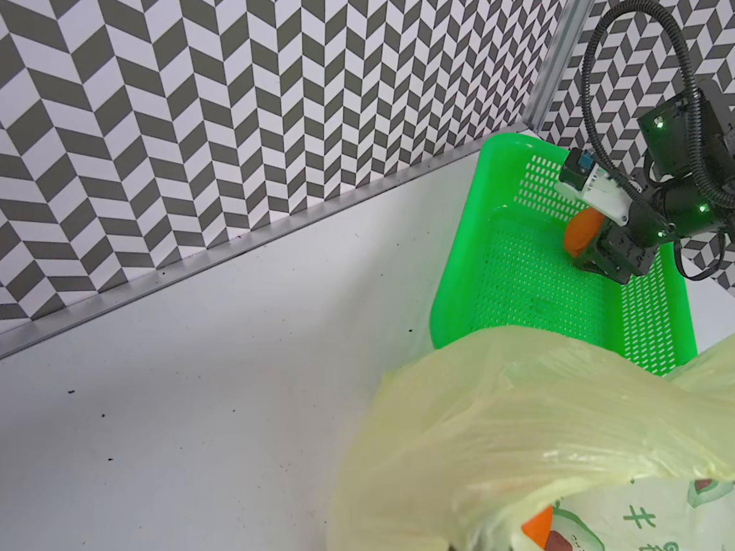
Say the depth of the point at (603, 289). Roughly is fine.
Around 53 centimeters.
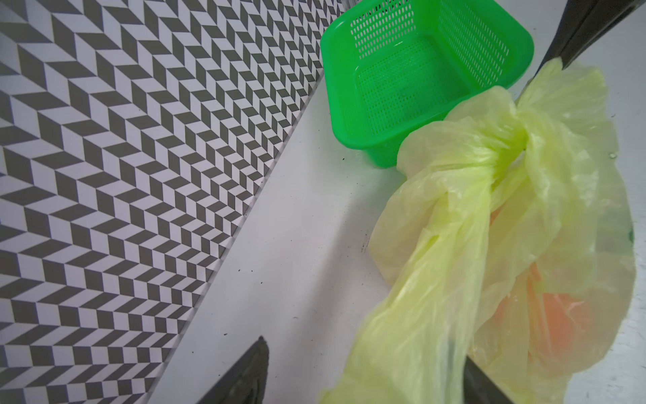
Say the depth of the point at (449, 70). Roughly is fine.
Around 42 centimeters.
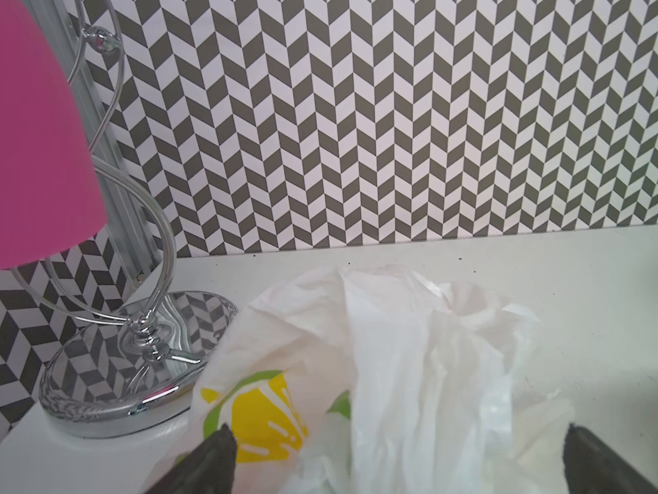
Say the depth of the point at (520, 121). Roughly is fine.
Around 42 centimeters.
